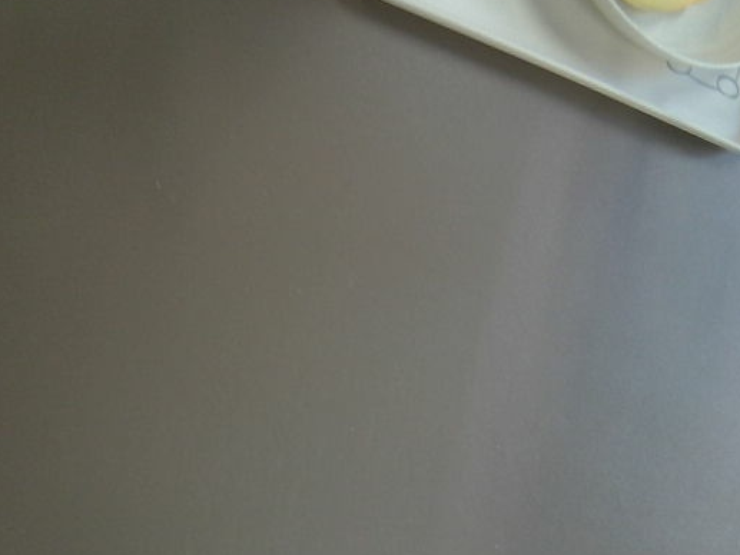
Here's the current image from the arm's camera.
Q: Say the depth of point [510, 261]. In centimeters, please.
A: 36.9 cm
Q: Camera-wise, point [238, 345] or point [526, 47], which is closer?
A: Point [238, 345]
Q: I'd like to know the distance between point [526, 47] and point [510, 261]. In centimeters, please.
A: 11.9 cm
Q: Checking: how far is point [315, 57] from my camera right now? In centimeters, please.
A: 33.1 cm
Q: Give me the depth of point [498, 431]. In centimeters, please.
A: 36.4 cm
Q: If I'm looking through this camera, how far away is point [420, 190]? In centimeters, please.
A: 35.0 cm
